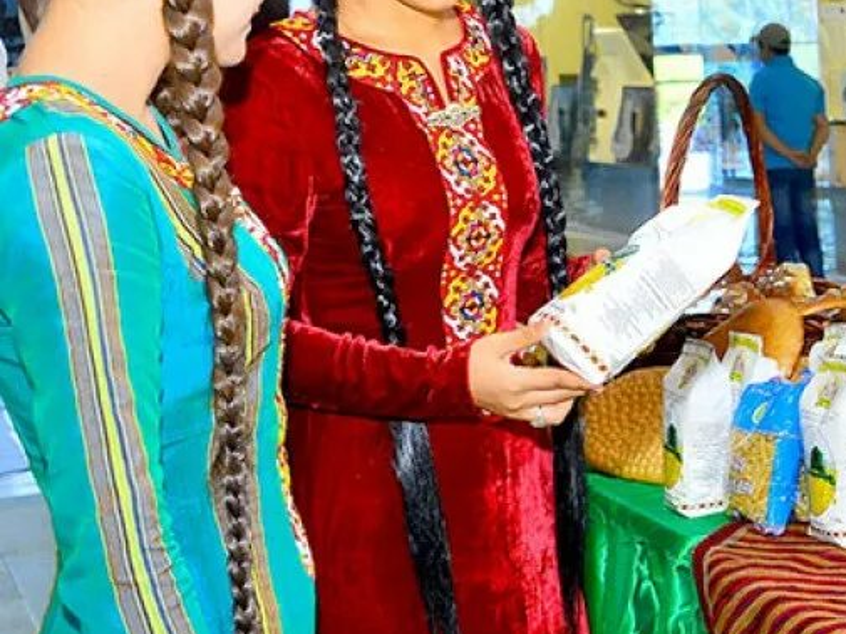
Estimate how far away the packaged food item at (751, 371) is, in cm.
169.5
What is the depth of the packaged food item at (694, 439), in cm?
164.7
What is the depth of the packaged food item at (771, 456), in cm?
157.4
